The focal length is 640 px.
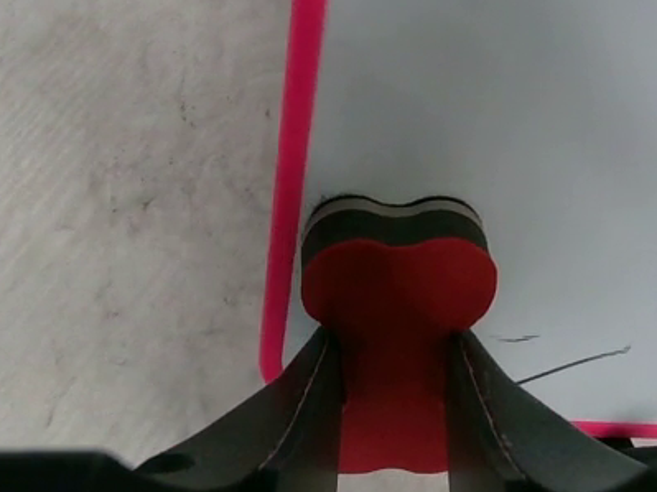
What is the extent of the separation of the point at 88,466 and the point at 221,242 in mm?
163

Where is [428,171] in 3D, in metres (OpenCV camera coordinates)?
(0.021, -0.015, 0.133)

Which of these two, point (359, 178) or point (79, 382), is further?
point (79, 382)

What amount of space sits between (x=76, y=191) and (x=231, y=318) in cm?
5.7

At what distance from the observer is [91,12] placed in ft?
0.642

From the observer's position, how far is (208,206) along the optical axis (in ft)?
0.648

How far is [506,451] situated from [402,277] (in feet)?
0.195

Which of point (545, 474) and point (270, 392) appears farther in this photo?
point (270, 392)

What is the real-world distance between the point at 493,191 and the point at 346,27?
0.047m

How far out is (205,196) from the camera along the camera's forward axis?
0.197m

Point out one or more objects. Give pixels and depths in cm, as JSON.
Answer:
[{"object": "red eraser", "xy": [399, 283], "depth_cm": 13.3}]

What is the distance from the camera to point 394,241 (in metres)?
0.130

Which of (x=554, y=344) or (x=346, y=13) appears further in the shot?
(x=554, y=344)

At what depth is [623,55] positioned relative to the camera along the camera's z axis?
0.391ft

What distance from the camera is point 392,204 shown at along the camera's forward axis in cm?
13.9

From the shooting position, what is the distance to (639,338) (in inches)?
6.26

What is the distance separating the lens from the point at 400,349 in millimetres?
141

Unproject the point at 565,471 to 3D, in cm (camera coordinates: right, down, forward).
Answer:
(2.7, 2.5, 6.9)
